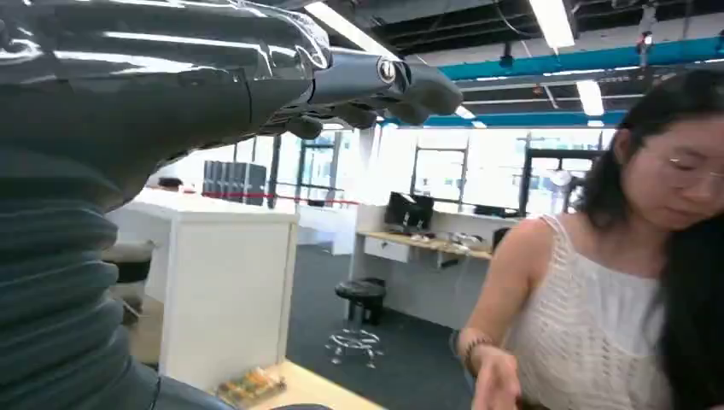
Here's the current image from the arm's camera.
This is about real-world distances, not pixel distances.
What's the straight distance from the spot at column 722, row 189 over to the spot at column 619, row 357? Approx. 0.273m.
